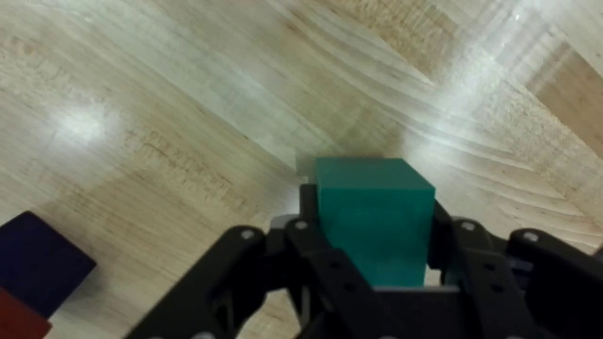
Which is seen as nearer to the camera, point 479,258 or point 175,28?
point 479,258

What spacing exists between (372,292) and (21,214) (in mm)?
202

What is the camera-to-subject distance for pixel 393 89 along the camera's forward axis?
17.1 centimetres

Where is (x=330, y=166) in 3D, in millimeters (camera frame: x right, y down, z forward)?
(13, -1, 160)

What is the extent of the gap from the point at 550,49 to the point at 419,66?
6.1cm

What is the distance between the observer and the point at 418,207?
132 mm

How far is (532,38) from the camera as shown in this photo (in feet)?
0.53

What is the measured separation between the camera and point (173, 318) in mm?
81

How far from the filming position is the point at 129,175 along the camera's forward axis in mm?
187

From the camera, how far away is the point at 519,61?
166 mm

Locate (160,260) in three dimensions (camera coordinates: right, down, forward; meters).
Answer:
(-0.084, 0.054, 0.206)

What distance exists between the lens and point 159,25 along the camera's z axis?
161mm

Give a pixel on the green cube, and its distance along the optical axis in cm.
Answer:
[374,235], 13.4 cm

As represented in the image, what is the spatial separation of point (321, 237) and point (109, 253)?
0.496 ft

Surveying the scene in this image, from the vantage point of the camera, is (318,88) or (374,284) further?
(318,88)

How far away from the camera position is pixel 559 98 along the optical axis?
0.17 meters

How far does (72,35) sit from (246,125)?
9.1 centimetres
